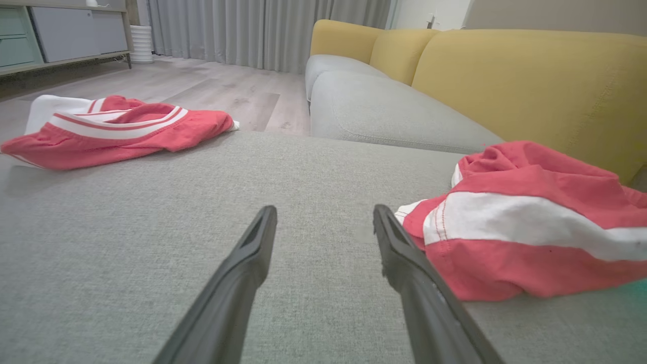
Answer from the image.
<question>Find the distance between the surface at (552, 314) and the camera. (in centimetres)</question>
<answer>Around 18.4 cm</answer>
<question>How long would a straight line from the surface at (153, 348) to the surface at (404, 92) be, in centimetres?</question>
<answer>Around 114.3 cm</answer>
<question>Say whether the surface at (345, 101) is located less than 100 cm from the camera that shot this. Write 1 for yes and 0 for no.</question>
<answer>1</answer>
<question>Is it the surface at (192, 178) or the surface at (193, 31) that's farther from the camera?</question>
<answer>The surface at (193, 31)</answer>
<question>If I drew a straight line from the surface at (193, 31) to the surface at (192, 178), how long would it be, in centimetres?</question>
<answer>Around 384.5 cm</answer>
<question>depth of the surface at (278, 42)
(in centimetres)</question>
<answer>Around 322.9 cm</answer>
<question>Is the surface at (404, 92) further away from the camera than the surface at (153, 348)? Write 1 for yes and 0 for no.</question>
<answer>1</answer>
